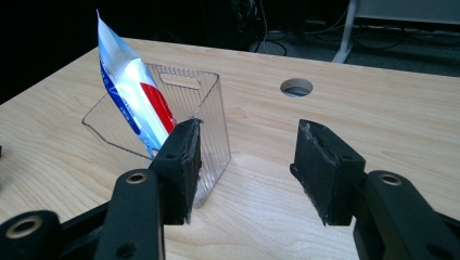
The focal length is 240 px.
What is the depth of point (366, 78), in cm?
35.8
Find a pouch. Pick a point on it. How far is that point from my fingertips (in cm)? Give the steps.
Where the fingertips would meet: at (248, 143), depth ~ 11.2 cm
Pouch: at (133, 103), depth ~ 22.4 cm
Forward = object depth - fingertip depth = 22.4 - 11.2 = 11.2 cm
Right of the fingertips ~ -10.0 cm
Down from the fingertips ~ -3.2 cm
Distance = sqrt(forward**2 + right**2 + down**2) = sqrt(11.2**2 + (-10.0)**2 + (-3.2)**2) = 15.4 cm
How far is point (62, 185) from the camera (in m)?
0.309
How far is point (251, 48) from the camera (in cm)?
182.8
